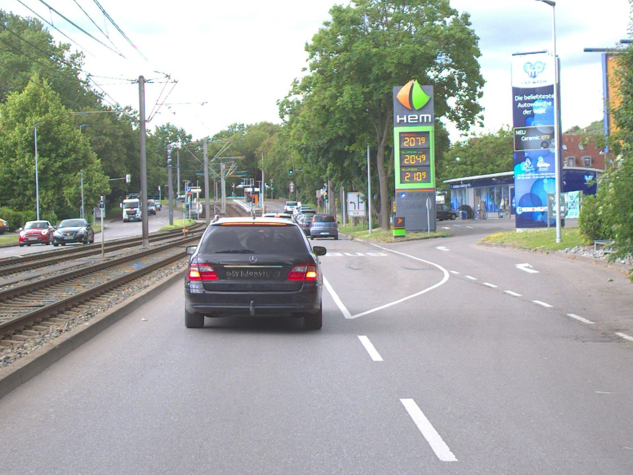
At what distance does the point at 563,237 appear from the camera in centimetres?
4911

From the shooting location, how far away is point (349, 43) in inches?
2890

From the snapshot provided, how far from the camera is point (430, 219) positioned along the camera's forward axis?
2833 inches

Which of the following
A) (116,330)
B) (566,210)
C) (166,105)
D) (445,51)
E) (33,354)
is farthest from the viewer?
(445,51)

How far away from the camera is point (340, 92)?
73.7 metres

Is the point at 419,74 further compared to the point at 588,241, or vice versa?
the point at 419,74

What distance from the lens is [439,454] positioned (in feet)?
29.2

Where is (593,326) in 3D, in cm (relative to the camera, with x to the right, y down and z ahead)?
(381, 122, 1941)

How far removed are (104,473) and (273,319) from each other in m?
8.97

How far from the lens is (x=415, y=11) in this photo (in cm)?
7247

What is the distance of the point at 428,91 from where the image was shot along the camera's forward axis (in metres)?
71.8

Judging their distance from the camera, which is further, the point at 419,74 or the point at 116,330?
the point at 419,74

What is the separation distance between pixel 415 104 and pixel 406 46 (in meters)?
3.03

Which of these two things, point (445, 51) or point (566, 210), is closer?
point (566, 210)

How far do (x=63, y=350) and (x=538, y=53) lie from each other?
47.7 meters

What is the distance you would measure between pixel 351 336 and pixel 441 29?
186ft

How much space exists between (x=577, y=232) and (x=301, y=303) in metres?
33.8

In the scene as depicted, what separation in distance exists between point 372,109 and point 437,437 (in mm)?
67569

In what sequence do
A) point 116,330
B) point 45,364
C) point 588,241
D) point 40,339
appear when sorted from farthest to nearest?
point 588,241 > point 116,330 > point 40,339 > point 45,364

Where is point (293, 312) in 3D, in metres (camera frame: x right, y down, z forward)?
(-0.28, 0.89, 16.84)

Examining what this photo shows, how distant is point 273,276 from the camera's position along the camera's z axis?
1693cm

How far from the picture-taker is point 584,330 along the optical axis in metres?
18.7

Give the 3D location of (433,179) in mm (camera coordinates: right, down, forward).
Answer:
(5980, -2940, 72100)
